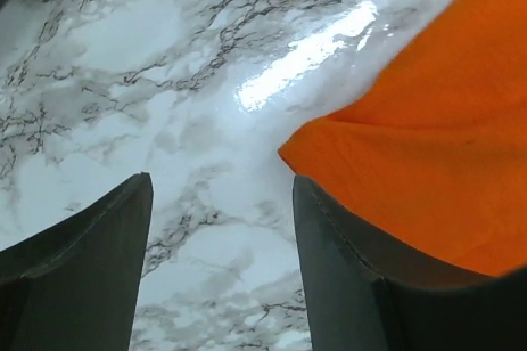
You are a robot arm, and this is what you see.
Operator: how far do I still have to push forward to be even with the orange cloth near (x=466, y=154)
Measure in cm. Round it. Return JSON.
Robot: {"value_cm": 4}
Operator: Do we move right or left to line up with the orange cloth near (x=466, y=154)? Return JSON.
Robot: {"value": "right"}
